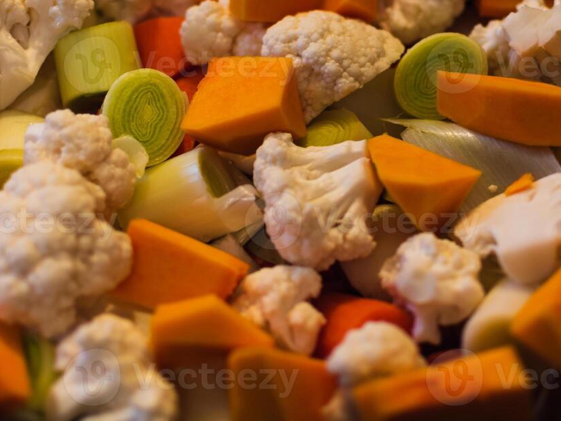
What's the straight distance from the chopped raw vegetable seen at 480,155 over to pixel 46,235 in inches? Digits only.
5.0

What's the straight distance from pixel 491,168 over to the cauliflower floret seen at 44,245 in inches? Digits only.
5.1

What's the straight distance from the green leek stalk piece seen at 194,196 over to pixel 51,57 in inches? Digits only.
3.0

